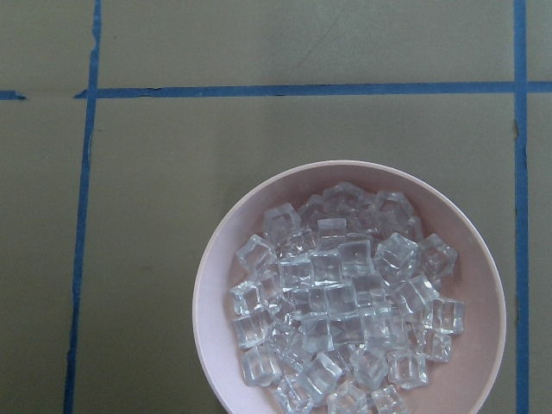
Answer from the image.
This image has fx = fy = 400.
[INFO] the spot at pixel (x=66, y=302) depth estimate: 39 centimetres.
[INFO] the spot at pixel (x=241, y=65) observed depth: 39 centimetres.
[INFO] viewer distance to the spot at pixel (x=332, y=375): 30 centimetres.
